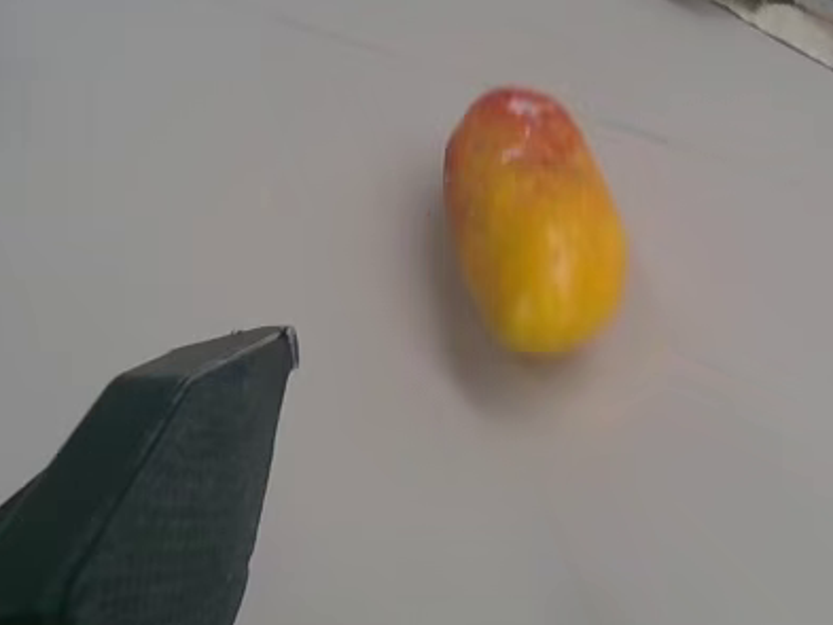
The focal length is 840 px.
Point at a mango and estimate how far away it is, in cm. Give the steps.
Pixel: (535, 223)
Edge pixels: (456, 250), (606, 190)
Apparent span = √((606 − 456)² + (250 − 190)²) = 162 px
Physical span ≈ 4.9 cm
Distance from the camera = focal length × physical span / apparent span = 840 × 4.9 / 162 = 25.4 cm
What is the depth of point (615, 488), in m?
0.232
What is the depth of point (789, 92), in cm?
46.8
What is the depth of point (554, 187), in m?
0.246
